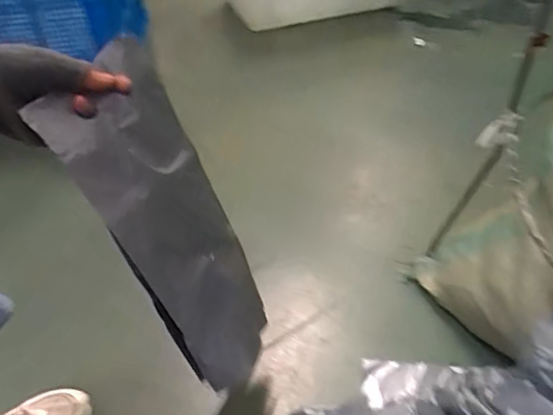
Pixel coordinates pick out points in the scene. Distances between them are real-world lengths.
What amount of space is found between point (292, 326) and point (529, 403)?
1.301ft

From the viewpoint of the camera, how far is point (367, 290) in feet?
3.061

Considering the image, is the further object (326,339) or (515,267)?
(326,339)

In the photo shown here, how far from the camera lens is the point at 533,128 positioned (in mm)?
708

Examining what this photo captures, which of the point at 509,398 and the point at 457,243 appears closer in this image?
the point at 509,398

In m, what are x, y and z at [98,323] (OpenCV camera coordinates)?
(-0.262, 0.171, 0.719)

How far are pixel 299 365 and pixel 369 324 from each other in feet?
0.511

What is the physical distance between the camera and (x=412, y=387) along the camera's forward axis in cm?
75.3

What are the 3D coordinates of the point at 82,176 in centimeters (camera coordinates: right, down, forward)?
(-17.2, -2.8, 43.3)

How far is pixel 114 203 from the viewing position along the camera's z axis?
1.508 feet

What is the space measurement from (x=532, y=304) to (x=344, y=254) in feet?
1.554

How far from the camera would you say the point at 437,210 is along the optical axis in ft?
4.800

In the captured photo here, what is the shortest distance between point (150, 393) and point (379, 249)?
554mm

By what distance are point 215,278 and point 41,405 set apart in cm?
34.5

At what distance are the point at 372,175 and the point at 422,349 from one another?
2.565 ft

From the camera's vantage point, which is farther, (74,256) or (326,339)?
(326,339)

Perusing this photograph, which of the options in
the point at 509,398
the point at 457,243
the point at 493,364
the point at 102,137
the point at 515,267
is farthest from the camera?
the point at 457,243

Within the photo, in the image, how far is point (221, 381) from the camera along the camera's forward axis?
62.3 cm

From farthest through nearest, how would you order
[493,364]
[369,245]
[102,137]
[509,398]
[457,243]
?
[369,245], [457,243], [493,364], [509,398], [102,137]

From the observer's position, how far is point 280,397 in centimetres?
75.7

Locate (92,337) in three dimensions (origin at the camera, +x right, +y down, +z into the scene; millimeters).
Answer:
(-274, 193, 724)

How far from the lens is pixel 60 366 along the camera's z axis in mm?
723

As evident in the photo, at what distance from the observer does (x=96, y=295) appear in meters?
0.709
